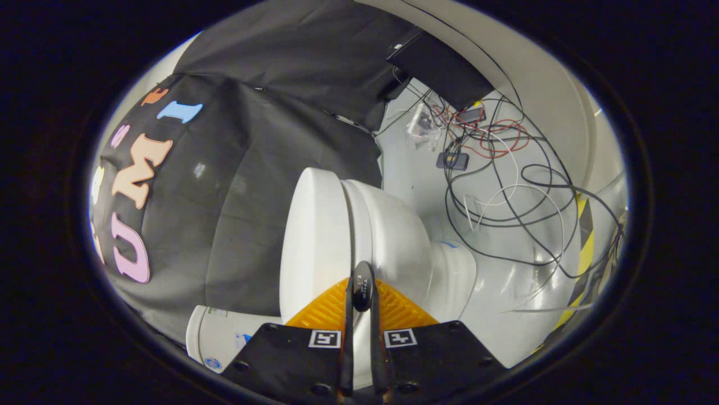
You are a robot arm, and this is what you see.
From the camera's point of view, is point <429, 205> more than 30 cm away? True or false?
True.

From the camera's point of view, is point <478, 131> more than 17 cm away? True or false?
True.

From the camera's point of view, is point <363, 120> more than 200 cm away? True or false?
False.

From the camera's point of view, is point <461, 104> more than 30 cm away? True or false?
True.

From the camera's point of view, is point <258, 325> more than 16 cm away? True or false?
True.

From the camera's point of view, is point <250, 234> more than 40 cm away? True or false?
True.

